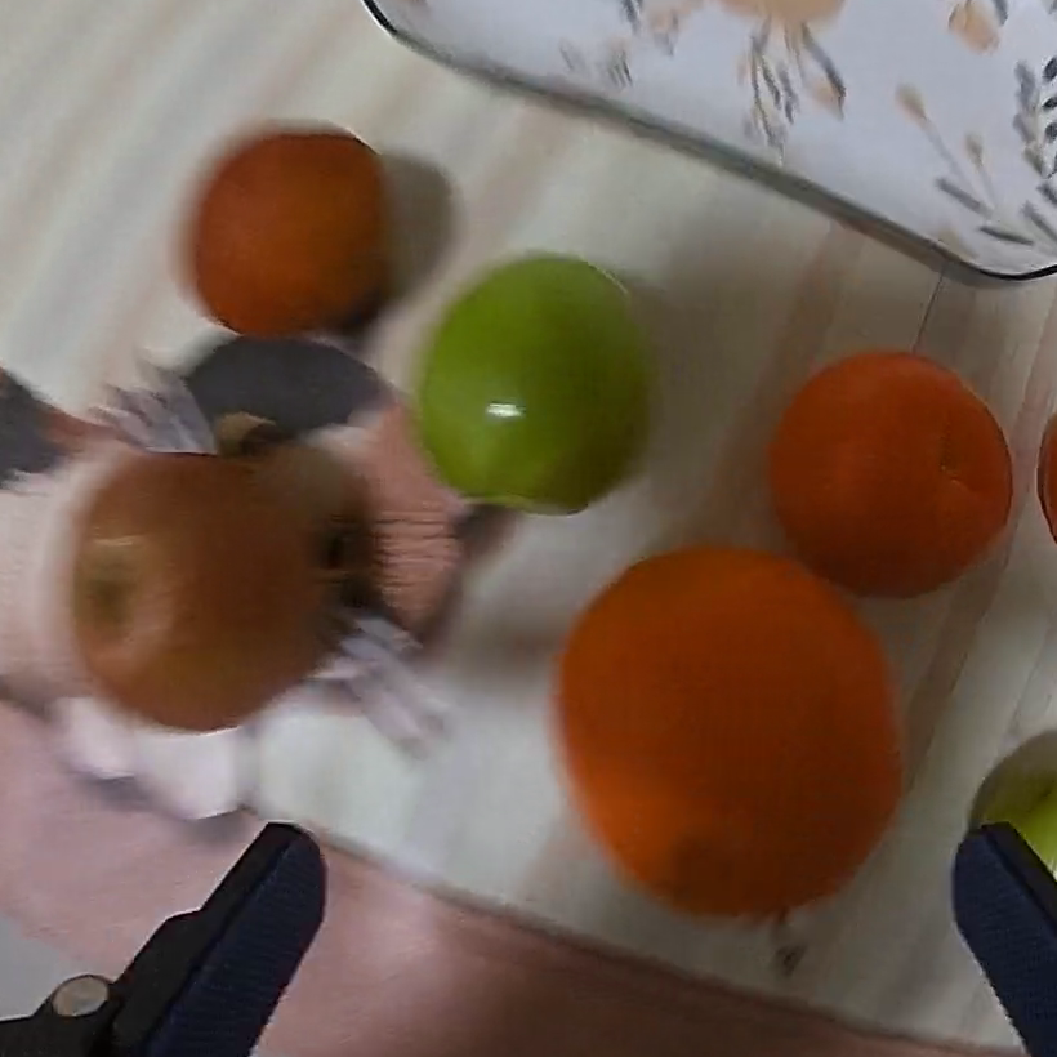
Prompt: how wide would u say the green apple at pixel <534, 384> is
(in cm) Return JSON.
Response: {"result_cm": 5.1}

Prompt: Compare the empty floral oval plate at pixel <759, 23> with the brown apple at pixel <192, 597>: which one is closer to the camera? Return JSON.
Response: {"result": "brown apple"}

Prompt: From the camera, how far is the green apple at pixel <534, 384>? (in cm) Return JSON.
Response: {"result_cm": 14.9}

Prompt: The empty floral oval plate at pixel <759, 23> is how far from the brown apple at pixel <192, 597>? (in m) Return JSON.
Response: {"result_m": 0.219}

